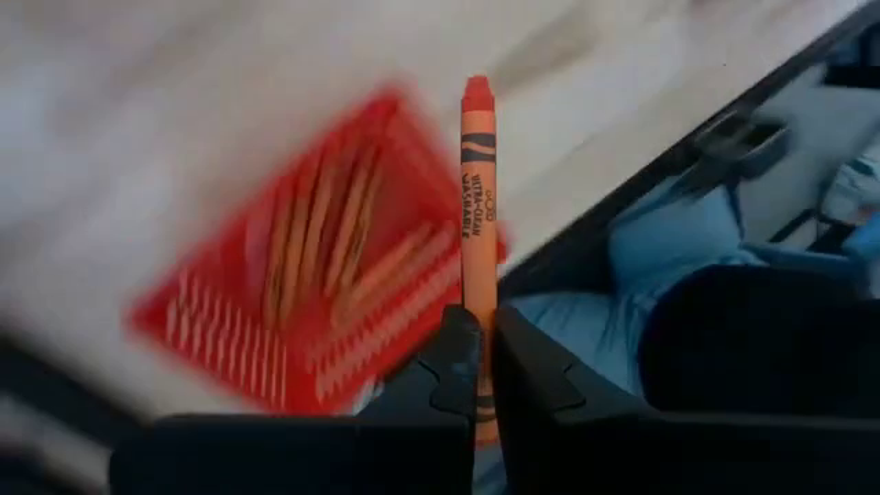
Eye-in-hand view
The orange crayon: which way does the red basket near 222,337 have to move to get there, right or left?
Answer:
right
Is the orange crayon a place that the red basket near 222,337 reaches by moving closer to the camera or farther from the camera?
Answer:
closer
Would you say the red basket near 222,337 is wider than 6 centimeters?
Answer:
yes
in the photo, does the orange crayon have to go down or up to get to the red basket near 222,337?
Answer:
down
